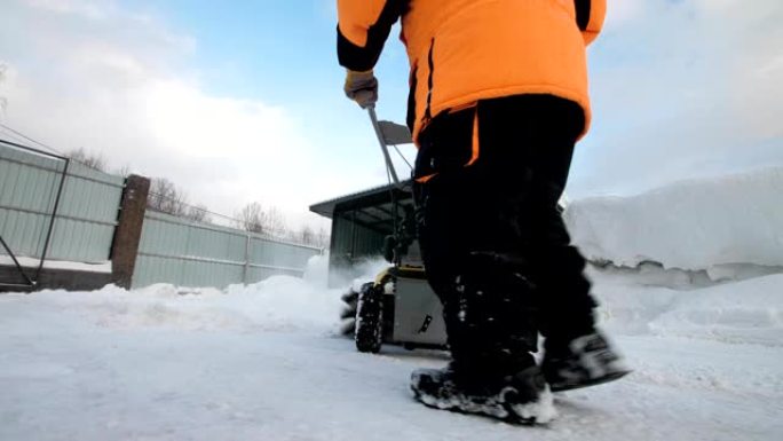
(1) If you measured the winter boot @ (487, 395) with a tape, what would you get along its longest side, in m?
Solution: 0.297 m
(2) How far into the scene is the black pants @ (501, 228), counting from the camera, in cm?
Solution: 117.7 cm
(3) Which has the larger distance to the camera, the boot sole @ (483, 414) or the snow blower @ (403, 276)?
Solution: the snow blower
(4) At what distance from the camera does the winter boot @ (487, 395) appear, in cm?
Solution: 106.4 cm
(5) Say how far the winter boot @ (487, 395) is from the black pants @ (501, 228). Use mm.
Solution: 370 mm
